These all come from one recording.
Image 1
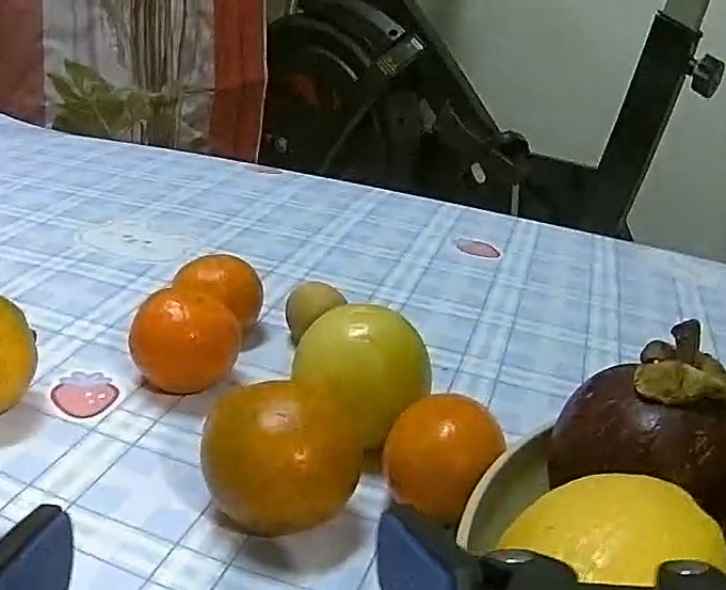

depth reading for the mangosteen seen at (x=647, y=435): 19 centimetres
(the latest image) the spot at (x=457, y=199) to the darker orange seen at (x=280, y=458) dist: 103 centimetres
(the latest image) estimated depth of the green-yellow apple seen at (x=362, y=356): 24 centimetres
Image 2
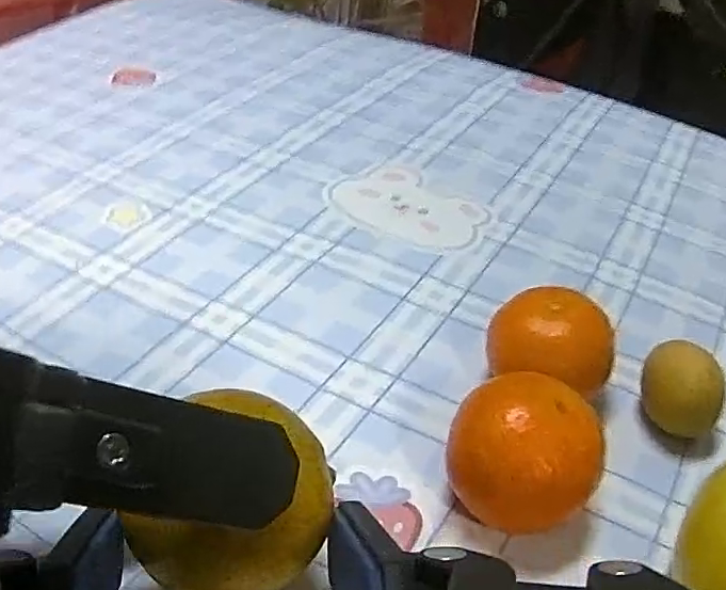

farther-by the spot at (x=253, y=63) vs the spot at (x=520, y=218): 12 centimetres
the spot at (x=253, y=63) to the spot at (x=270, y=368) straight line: 25 centimetres
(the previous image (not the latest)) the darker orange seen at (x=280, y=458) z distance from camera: 20 centimetres
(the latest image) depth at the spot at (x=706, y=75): 96 centimetres
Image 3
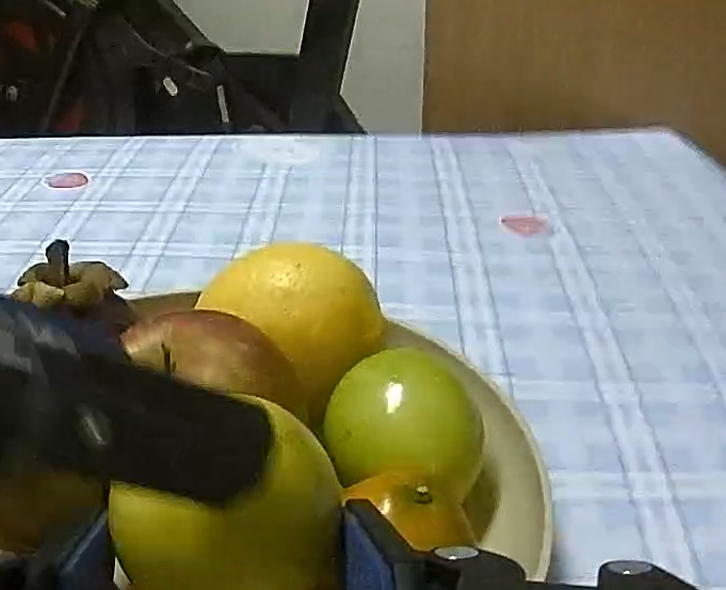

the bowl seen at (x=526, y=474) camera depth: 22 centimetres
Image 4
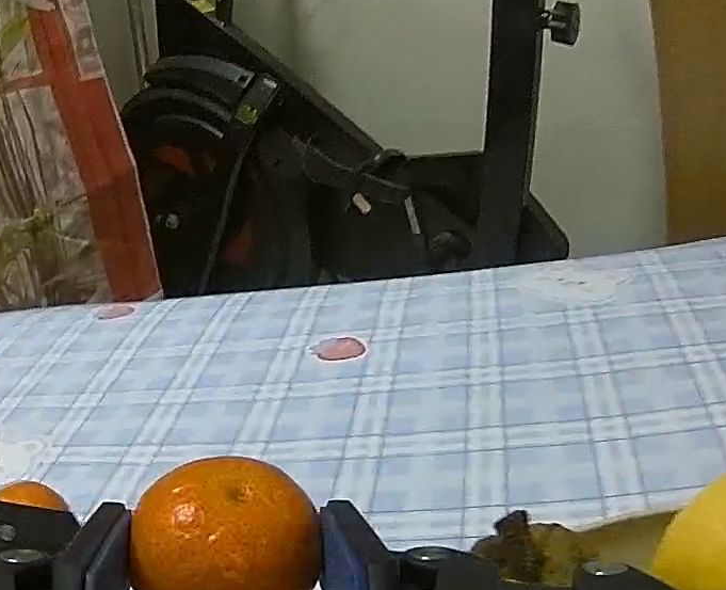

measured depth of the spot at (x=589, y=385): 34 centimetres
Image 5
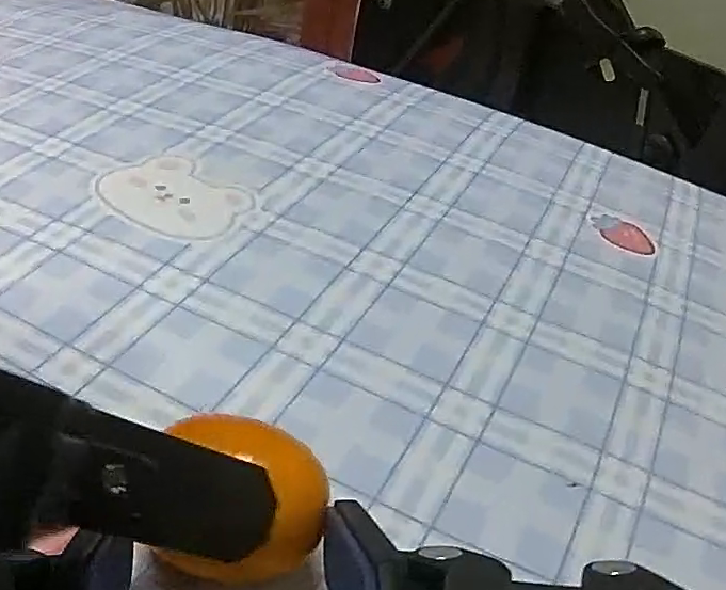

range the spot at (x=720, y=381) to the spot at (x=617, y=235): 9 centimetres
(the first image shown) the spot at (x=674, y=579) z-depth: 9 centimetres
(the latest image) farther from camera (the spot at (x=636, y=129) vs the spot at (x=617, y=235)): The spot at (x=636, y=129)
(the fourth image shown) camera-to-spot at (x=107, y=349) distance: 45 centimetres
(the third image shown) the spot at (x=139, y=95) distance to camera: 123 centimetres
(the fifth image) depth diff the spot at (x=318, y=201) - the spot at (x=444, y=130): -7 centimetres
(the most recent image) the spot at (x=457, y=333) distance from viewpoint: 25 centimetres
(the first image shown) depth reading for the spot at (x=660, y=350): 21 centimetres
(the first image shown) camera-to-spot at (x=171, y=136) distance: 118 centimetres
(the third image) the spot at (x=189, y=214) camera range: 41 centimetres
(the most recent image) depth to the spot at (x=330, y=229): 29 centimetres
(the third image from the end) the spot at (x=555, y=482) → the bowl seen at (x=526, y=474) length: 4 centimetres
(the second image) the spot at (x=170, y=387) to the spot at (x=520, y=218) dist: 15 centimetres
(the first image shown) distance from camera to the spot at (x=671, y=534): 15 centimetres
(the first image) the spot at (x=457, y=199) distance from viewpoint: 120 centimetres
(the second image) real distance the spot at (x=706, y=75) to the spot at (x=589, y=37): 20 centimetres
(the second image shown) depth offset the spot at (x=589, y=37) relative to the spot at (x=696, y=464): 89 centimetres
